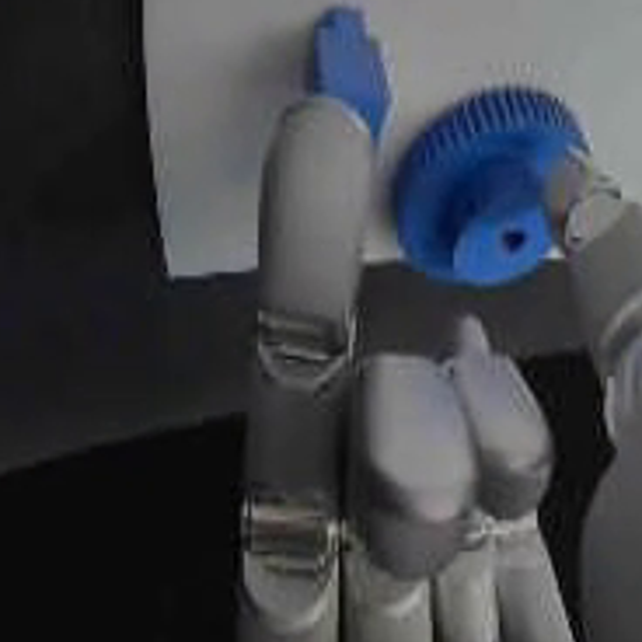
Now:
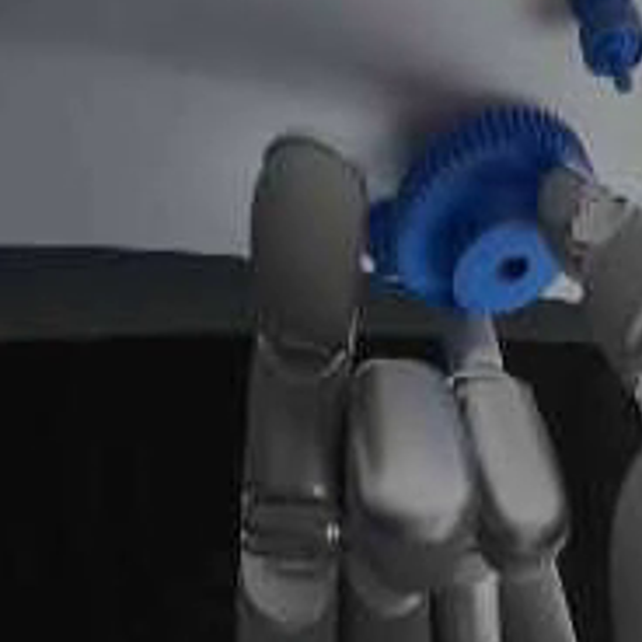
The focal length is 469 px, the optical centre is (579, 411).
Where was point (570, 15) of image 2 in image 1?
out of view
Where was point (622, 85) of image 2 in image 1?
out of view
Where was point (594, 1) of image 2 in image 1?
out of view
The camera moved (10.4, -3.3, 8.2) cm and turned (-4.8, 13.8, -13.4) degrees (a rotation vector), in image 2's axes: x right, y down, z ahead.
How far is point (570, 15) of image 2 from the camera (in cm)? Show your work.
Match in image 1: out of view, so can't triangulate
Depth ≈ 8.9 cm
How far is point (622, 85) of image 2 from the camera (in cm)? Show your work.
Match in image 1: out of view, so can't triangulate
Depth ≈ 8.4 cm
